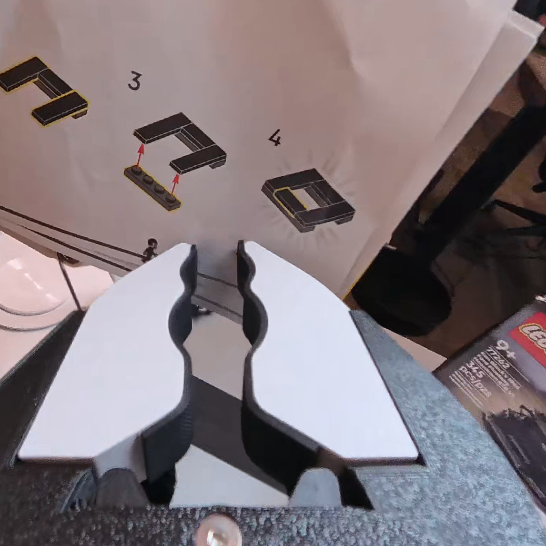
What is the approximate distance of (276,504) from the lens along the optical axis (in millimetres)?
258

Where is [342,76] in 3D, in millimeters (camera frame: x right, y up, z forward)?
(19, 56, 112)

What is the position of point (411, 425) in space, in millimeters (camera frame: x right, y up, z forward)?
(24, -27, 73)

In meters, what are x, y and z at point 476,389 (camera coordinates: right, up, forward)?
(0.153, -0.090, 0.325)

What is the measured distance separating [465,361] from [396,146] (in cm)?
25.6

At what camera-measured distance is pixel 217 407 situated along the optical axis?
287mm

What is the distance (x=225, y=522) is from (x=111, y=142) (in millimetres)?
117

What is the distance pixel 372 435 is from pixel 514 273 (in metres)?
2.216

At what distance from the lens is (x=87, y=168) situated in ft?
0.420

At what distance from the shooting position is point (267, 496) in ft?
0.847

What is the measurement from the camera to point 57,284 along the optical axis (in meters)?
0.296

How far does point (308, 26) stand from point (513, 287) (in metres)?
2.095

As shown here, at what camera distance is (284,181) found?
12.7 cm

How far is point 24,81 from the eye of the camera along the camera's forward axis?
0.118 meters

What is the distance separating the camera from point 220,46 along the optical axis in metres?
0.111

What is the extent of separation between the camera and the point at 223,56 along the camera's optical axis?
11.2cm
